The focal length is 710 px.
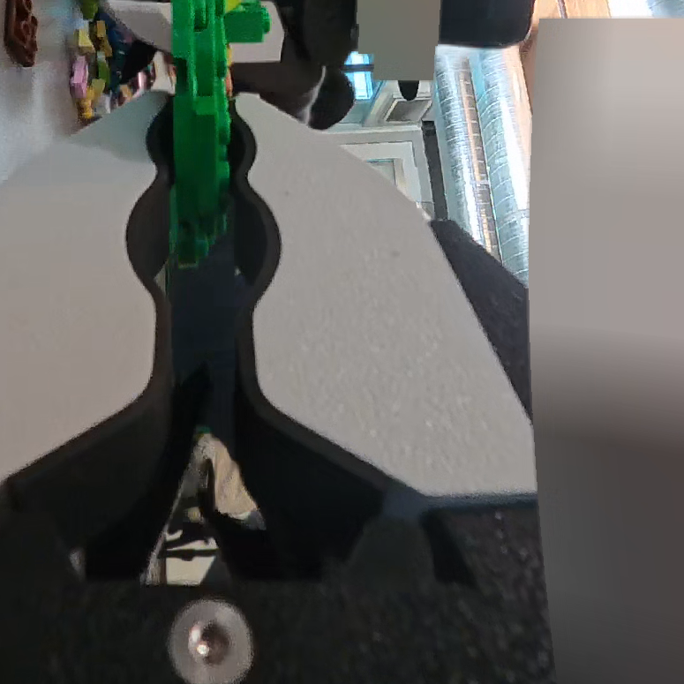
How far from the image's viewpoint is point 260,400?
7.5 cm

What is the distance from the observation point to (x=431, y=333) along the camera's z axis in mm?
85

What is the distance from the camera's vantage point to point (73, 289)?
81 mm

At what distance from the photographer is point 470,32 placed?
286 mm

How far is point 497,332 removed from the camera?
86mm

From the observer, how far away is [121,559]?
252 mm

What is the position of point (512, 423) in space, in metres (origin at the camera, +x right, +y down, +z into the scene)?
(0.015, 0.006, 0.078)

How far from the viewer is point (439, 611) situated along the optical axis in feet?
0.200

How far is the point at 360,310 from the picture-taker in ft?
0.280

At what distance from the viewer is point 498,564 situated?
6.9 centimetres
